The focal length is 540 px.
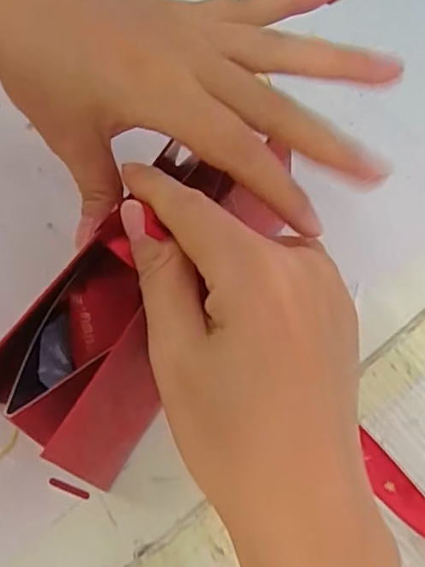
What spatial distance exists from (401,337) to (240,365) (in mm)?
154

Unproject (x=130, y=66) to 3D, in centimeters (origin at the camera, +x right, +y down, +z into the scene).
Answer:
(-2.7, -7.3, 17.4)

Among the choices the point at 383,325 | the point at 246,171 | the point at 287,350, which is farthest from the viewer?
the point at 383,325

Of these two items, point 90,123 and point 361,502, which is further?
point 90,123

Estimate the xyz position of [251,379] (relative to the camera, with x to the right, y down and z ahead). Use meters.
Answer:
(0.010, 0.025, 0.149)

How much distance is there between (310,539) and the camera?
0.148 m

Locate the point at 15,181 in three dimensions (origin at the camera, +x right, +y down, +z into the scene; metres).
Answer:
(-0.114, -0.059, 0.294)

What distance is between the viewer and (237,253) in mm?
151

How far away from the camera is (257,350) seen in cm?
14.8

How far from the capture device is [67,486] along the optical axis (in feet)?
0.795

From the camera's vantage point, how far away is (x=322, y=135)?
0.191 metres

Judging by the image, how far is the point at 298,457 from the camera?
0.492ft

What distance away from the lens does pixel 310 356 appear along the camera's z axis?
0.148 meters

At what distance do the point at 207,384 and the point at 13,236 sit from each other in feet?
0.579

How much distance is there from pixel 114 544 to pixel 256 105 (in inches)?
7.43

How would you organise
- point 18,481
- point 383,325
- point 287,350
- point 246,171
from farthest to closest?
point 383,325, point 18,481, point 246,171, point 287,350

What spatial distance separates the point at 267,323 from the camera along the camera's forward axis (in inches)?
5.77

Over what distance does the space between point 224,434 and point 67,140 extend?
0.386 feet

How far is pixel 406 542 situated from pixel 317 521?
12.1 cm

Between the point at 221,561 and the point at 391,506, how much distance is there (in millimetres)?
75

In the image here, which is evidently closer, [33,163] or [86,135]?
[86,135]

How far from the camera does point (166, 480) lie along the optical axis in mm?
247

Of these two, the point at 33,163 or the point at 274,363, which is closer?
the point at 274,363
